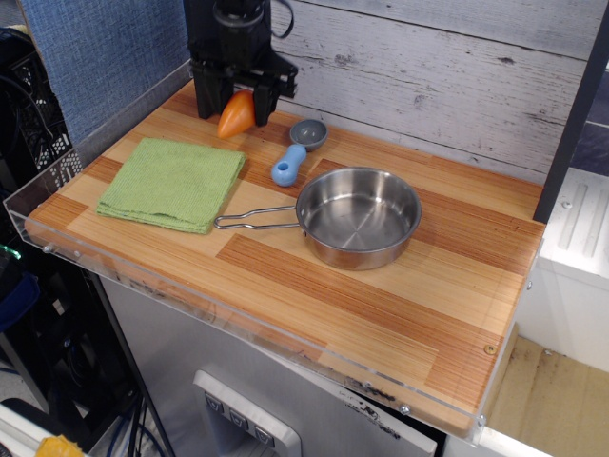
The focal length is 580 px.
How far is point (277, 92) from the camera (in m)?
0.519
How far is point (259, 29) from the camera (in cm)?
48.3
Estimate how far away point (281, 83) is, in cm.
51.7
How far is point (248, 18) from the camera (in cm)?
46.1
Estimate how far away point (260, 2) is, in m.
0.460
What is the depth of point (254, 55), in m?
0.493
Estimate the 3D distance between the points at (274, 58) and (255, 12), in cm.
5.4
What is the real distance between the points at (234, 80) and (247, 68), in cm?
3.0
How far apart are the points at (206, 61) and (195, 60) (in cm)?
1.0
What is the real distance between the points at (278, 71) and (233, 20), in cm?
5.9
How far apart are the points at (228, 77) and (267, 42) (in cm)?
4.7
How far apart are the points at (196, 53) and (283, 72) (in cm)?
8.5
